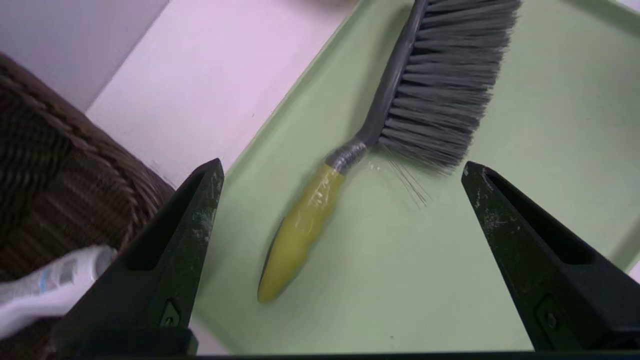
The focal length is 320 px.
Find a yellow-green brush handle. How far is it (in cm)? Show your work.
Position in the image: (310, 213)
Opposite edges: (259, 301), (334, 169)
Size in pixels = √((334 - 259)² + (301 - 169)²) = 152 px
Real size ≈ 11.3 cm
Distance from the camera = focal length · real size / size in pixels = 320 · 11.3 / 152 = 23.8 cm
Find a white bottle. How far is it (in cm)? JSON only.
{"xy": [38, 296], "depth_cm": 23.4}
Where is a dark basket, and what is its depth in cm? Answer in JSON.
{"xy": [83, 195], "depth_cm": 29.1}
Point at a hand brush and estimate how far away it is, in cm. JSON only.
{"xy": [432, 96], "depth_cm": 21.5}
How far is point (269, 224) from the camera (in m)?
0.267
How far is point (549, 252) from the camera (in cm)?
7.8
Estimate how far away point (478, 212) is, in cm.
11.3
